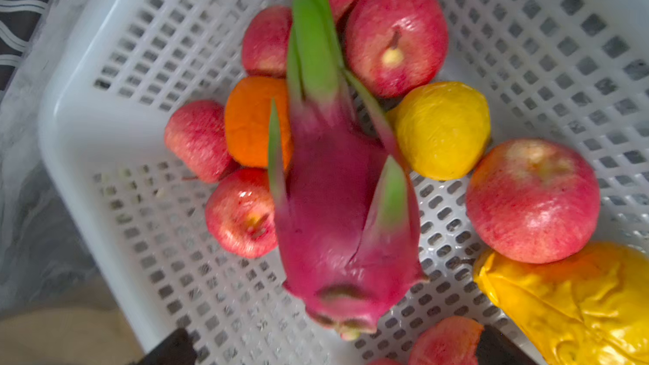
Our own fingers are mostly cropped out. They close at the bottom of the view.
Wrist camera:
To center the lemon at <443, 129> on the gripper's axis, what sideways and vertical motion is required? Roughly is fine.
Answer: 6 cm right and 4 cm up.
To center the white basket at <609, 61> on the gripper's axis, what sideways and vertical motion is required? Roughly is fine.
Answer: 10 cm right and 8 cm up.
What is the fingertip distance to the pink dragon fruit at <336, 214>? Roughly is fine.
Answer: 5 cm.
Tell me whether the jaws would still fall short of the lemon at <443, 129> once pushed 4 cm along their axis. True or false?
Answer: True.
